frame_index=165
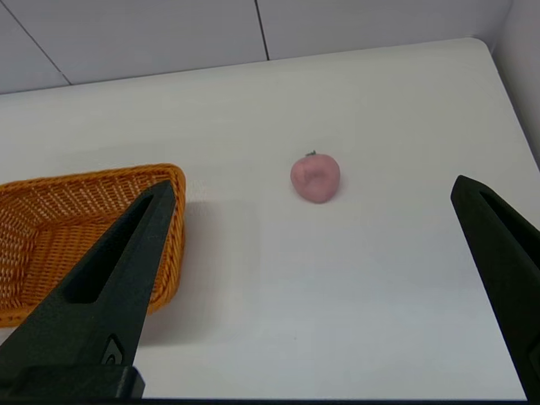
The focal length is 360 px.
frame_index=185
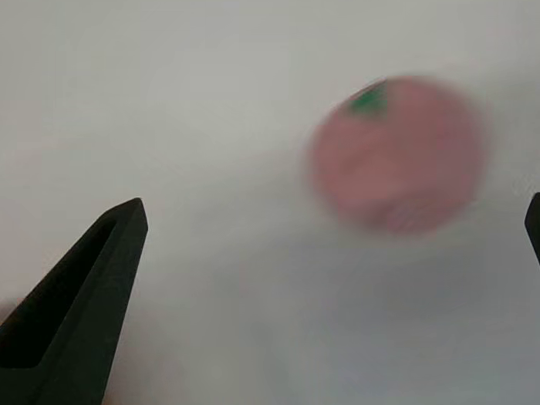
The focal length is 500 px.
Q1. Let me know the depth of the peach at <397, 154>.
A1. 0.251 meters

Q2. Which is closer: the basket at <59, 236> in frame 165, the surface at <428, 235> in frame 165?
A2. the surface at <428, 235> in frame 165

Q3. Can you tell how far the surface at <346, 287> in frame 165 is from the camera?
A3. 0.445 meters

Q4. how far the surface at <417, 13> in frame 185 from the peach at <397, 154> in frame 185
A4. 0.067 meters

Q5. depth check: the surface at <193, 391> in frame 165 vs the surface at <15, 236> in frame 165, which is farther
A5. the surface at <15, 236> in frame 165

